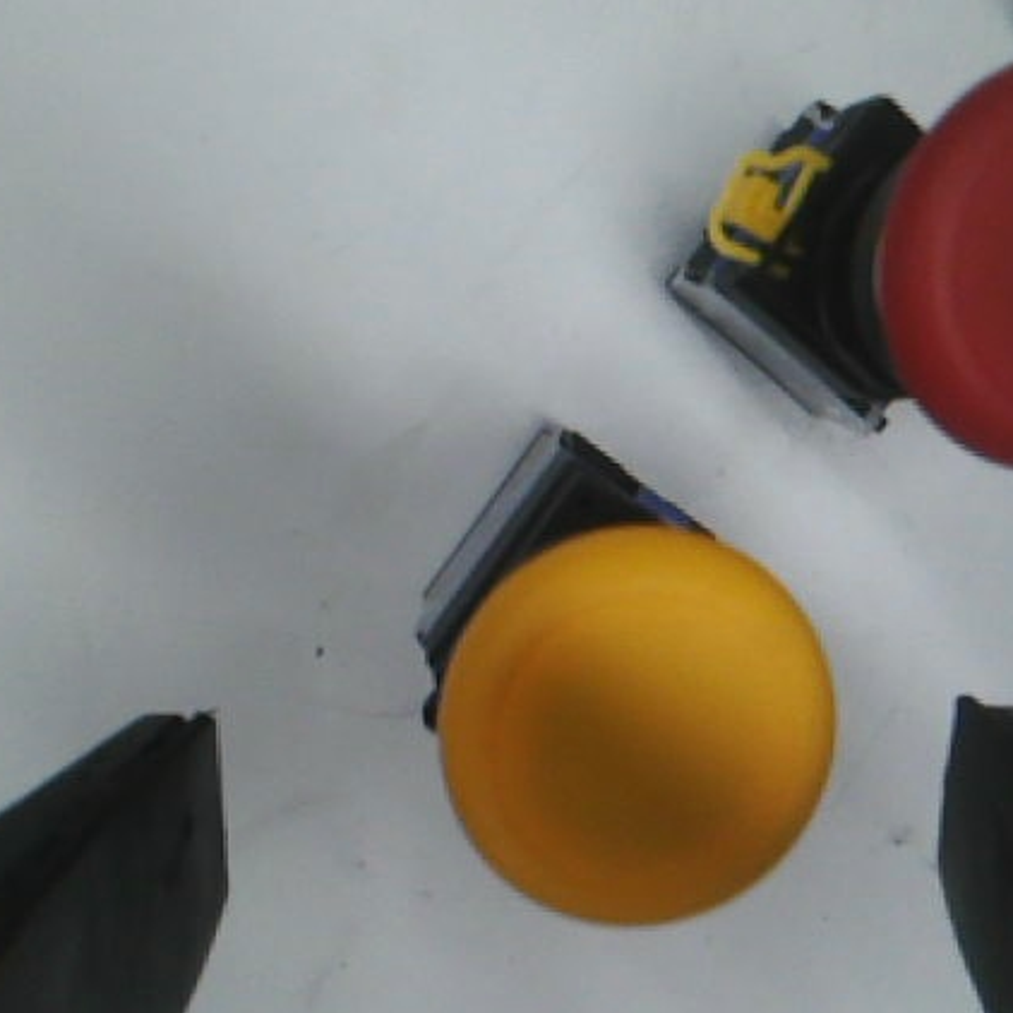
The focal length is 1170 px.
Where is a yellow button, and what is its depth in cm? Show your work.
Position in the image: (637, 721)
Opposite edges: (459, 814), (815, 636)
Span in the image = √((815 − 459)² + (814 − 636)²) = 398 px
True span ≈ 3.8 cm
Depth = focal length × true span ÷ span in the image = 1170 × 3.8 ÷ 398 = 11.2 cm
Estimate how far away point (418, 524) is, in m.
0.180
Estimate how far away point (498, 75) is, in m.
0.172
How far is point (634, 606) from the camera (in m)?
0.109
